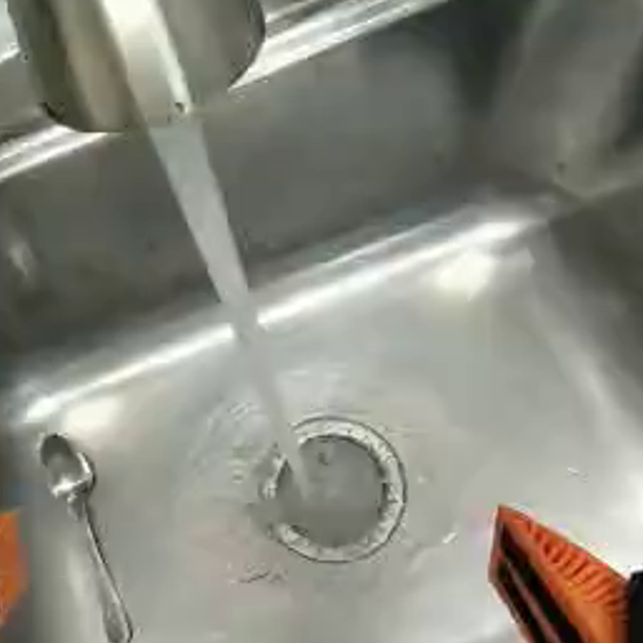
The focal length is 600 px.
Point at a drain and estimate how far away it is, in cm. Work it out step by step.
Pixel: (336, 524)
Endpoints: (334, 419), (334, 561)
Size in the image = 561 - 419 = 142 px
Physical size: about 10.8 cm
Depth = focal length * physical size / size in the image = 600 * 10.8 / 142 = 45.6 cm
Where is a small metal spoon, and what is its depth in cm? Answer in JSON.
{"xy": [68, 469], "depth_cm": 47.8}
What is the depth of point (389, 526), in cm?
44.8
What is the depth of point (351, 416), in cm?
47.1
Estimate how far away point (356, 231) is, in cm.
47.0
